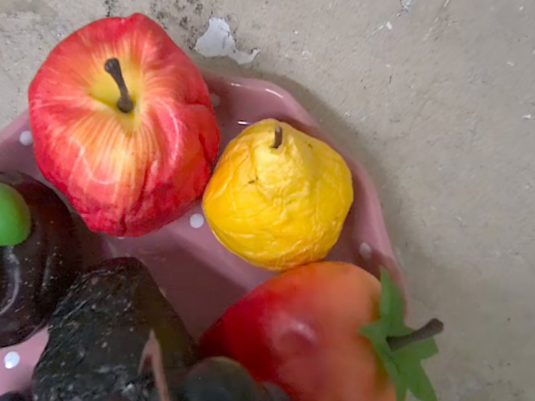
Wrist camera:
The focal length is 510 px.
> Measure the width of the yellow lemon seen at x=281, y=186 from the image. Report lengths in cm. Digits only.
5.0
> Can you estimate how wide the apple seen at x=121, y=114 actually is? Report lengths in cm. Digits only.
6.0
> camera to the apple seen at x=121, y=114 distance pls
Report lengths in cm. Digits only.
16.2
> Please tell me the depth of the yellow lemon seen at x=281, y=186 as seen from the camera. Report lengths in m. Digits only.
0.168
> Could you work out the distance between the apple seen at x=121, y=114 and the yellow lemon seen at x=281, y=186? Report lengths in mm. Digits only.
56
